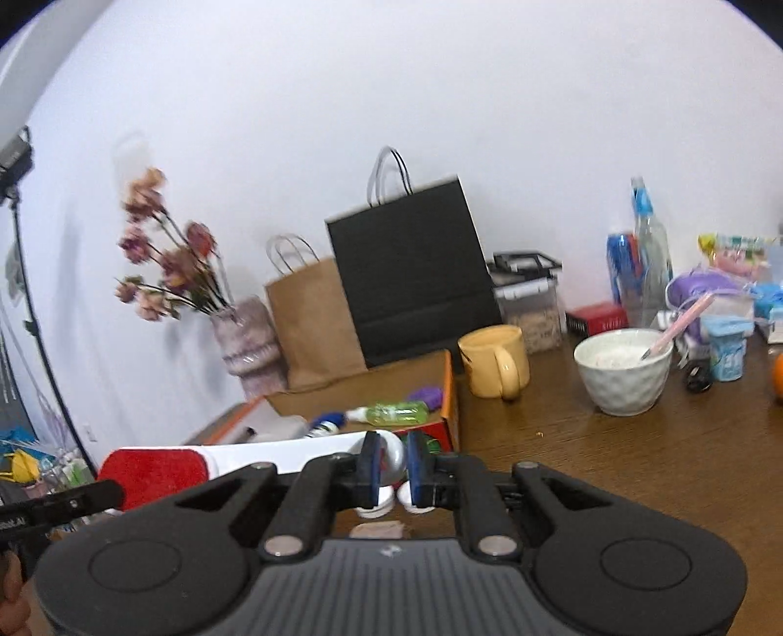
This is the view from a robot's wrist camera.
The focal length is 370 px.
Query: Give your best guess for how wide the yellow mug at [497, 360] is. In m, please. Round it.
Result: Probably around 0.09 m.
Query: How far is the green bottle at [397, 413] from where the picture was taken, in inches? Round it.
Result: Its depth is about 19 in.
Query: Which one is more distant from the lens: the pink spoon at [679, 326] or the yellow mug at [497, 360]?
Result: The yellow mug is farther.
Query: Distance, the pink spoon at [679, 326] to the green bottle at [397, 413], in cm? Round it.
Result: The distance is about 37 cm.
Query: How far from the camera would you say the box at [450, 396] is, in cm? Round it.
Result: Close to 39 cm.
